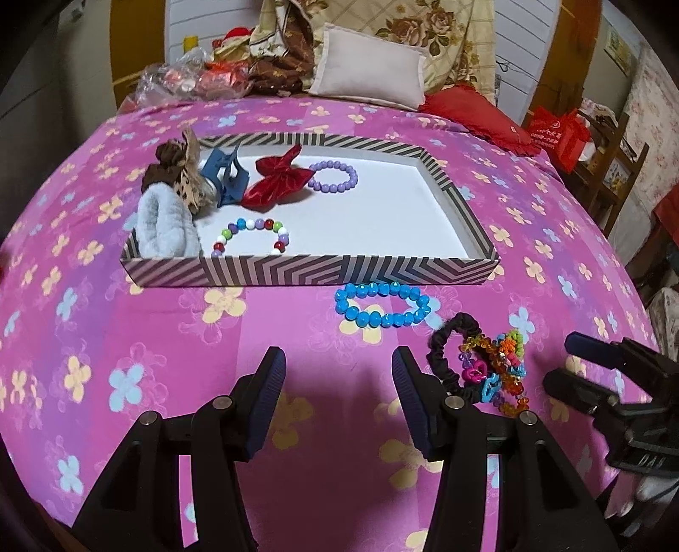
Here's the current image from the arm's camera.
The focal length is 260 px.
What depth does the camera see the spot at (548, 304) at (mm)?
around 237 mm

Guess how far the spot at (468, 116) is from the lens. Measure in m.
around 0.608 m

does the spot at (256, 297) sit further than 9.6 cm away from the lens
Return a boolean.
true

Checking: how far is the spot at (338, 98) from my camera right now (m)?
around 0.714 m

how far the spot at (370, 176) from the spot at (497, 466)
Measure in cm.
around 34.4 cm

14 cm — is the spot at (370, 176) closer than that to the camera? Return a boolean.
false

